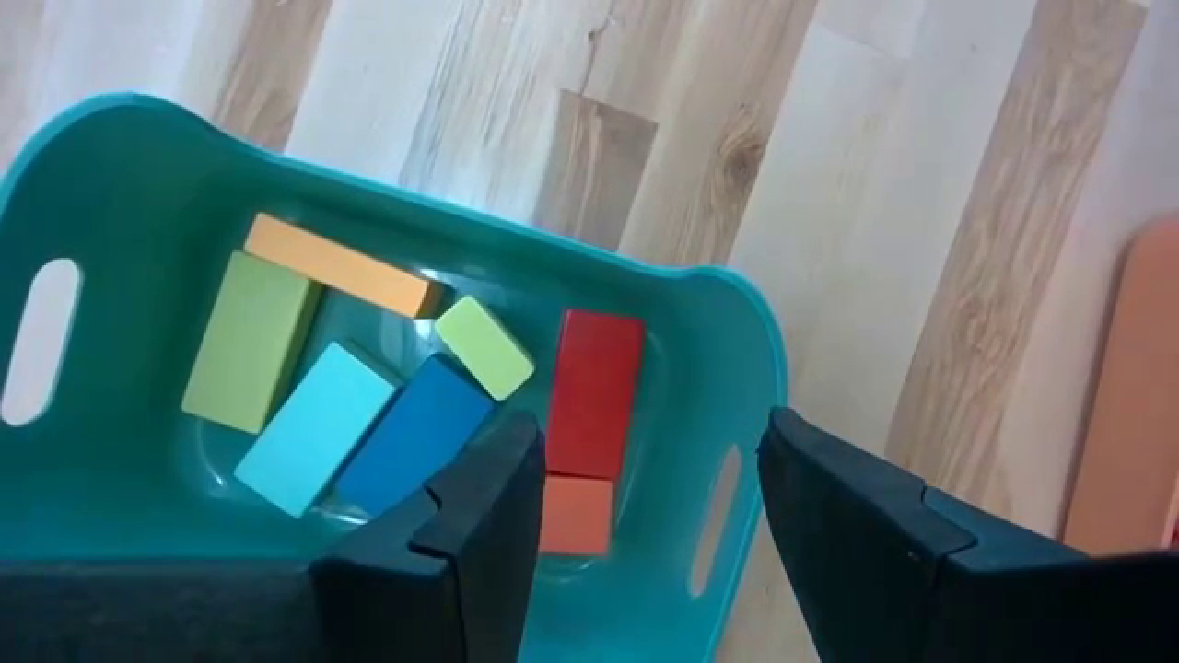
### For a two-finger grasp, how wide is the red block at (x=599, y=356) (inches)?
1.2in

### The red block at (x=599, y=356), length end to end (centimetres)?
6.1cm

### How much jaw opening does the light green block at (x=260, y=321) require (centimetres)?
3.2cm

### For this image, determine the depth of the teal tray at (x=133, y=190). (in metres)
0.171m

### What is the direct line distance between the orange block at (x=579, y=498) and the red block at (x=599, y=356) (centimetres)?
5.2cm

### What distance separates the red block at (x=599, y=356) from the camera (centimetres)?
22.0cm

